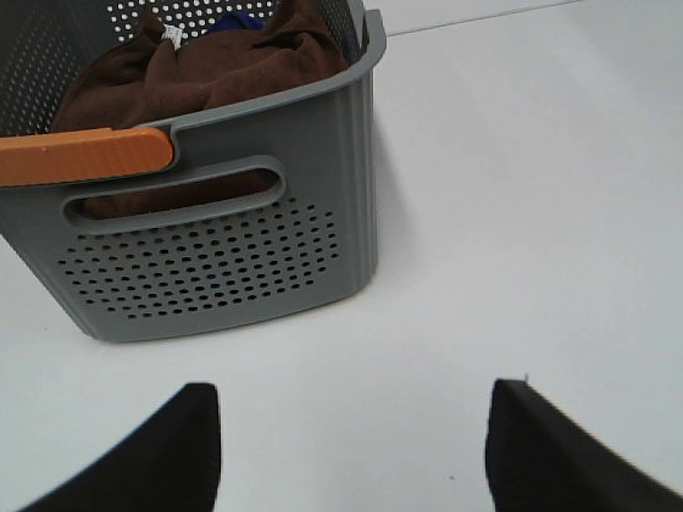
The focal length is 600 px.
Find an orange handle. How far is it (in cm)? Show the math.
Pixel: (67, 156)
Edges: (65, 132), (69, 182)
Apparent span = √((69 − 65)² + (182 − 132)²) = 50 px
Actual span ≈ 2.5 cm
Depth = focal length × actual span ÷ apparent span = 600 × 2.5 ÷ 50 = 30.0 cm
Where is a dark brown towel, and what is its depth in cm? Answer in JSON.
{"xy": [194, 68], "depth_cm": 49.2}
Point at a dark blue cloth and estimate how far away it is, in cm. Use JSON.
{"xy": [238, 22], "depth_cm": 61.6}
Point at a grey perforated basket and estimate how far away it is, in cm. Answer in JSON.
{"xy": [226, 263], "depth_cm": 38.9}
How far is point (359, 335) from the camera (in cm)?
43.9
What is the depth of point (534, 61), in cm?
65.1
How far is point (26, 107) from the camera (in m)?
0.470
